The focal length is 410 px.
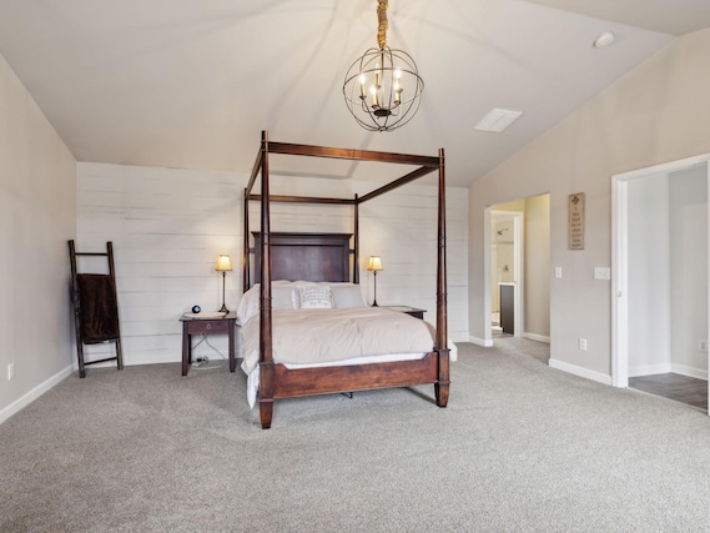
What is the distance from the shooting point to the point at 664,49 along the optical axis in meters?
3.60

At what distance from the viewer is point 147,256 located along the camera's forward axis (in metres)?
4.85

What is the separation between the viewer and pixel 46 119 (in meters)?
3.78

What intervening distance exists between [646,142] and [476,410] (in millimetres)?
2848

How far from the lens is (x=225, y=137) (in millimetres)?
4354

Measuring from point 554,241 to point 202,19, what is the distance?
13.5 feet

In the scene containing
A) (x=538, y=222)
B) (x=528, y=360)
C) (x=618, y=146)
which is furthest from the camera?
(x=538, y=222)

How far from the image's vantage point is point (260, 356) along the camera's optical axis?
2945 mm

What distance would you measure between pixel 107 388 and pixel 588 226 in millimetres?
5074

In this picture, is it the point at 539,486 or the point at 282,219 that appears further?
the point at 282,219

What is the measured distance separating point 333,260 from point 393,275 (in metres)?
1.03

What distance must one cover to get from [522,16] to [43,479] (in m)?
4.42

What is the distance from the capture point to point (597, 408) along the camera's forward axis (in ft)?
11.1

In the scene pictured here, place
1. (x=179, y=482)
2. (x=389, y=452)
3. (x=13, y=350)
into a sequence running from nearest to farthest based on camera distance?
(x=179, y=482)
(x=389, y=452)
(x=13, y=350)

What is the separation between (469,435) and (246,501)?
61.3 inches

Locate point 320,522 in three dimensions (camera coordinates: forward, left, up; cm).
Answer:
(185, 16, -116)

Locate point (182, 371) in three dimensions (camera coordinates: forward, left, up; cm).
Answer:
(430, 185, -112)

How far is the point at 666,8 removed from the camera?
3.09m

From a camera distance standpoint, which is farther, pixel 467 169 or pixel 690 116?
pixel 467 169

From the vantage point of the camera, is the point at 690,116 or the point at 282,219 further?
the point at 282,219

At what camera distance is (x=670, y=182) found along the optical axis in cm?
458

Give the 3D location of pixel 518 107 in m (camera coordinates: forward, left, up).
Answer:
(4.27, -1.68, 1.64)

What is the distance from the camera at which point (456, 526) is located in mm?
1837
